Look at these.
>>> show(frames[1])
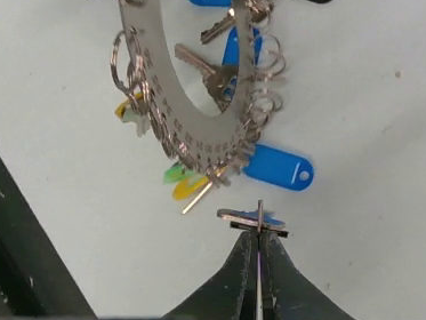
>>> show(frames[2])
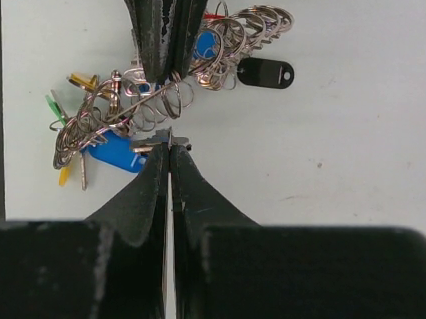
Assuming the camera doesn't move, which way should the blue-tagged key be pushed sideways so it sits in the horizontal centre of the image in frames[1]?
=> left
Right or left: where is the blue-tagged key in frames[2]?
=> left
